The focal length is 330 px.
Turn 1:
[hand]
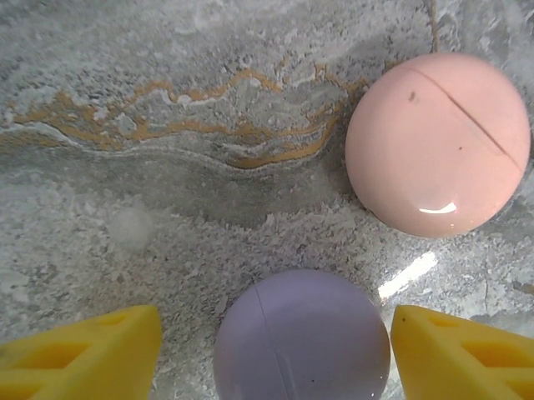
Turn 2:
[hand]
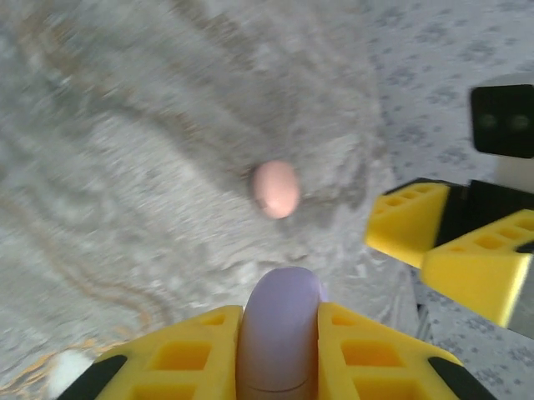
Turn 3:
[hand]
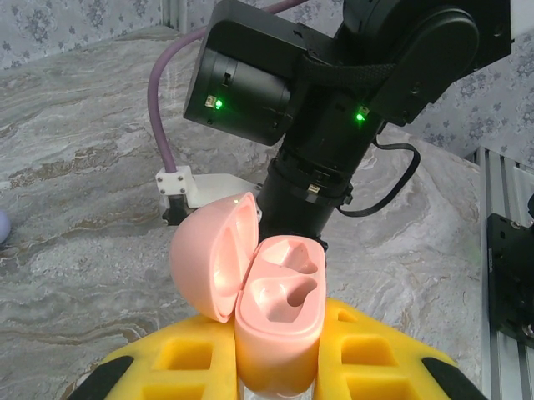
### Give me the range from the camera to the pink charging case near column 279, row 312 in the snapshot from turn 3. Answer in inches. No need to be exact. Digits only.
3

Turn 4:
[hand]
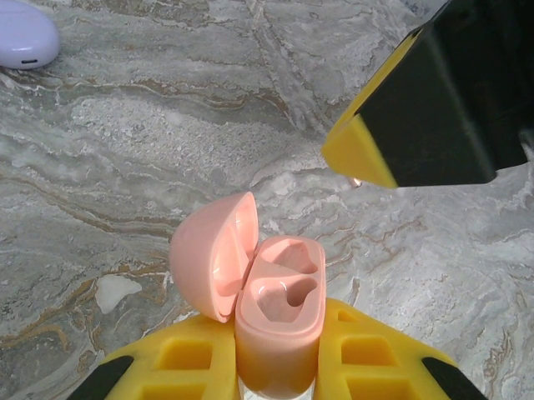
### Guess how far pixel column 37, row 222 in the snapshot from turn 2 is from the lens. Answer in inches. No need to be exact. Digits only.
6

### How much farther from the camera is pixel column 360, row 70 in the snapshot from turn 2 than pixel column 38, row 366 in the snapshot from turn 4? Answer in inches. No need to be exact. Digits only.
16

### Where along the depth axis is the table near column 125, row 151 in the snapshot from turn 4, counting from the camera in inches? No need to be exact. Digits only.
8

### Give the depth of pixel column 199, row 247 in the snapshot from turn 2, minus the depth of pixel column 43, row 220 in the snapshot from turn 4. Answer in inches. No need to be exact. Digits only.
2

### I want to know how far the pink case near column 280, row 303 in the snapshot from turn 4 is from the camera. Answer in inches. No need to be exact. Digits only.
3

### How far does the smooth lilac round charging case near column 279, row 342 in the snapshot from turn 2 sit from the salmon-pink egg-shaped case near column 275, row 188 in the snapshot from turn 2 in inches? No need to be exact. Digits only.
8

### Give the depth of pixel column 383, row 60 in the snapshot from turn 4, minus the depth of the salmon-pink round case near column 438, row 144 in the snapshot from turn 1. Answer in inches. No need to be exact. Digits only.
13

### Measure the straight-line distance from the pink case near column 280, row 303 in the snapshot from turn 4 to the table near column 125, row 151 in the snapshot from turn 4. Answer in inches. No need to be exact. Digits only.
7

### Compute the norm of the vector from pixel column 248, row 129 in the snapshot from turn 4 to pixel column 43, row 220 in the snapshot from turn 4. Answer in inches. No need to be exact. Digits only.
6

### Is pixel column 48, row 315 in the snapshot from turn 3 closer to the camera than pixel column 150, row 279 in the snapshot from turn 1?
no

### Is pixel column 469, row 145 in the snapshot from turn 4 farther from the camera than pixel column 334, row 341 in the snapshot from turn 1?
yes

